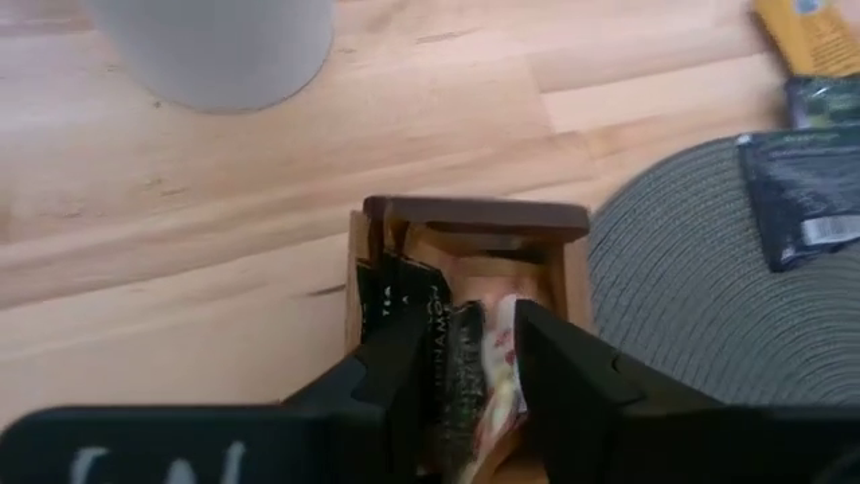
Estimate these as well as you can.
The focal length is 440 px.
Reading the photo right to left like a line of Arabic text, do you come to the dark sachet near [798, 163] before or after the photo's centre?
before
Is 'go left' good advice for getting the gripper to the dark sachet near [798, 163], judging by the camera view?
no
